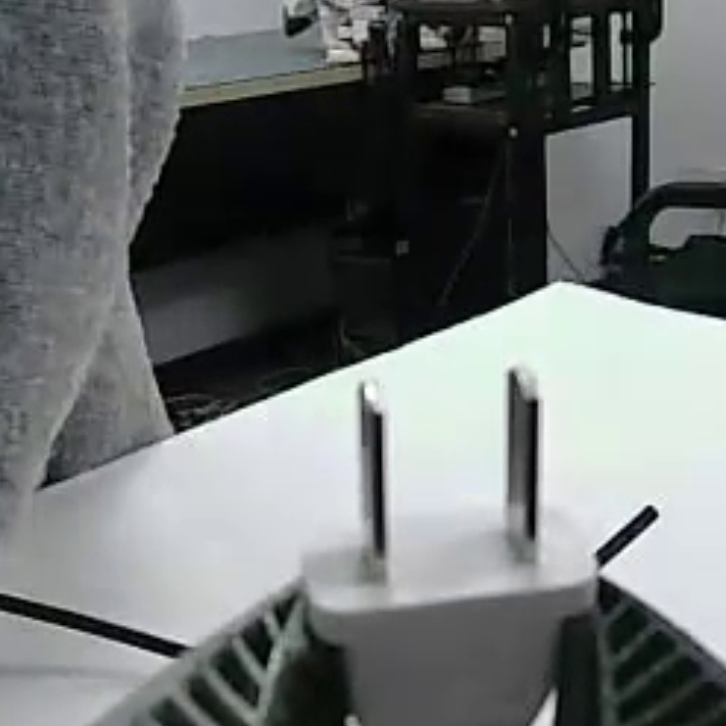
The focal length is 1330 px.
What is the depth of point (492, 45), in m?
2.09
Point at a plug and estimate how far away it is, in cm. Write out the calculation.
Pixel: (445, 609)
Opposite edges: (347, 675), (593, 594)
Size in the image = √((593 − 347)² + (675 − 594)²) = 259 px
Real size ≈ 2.3 cm
Depth = focal length × real size ÷ size in the image = 1330 × 2.3 ÷ 259 = 11.8 cm
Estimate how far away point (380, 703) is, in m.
0.12
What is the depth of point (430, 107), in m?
2.07
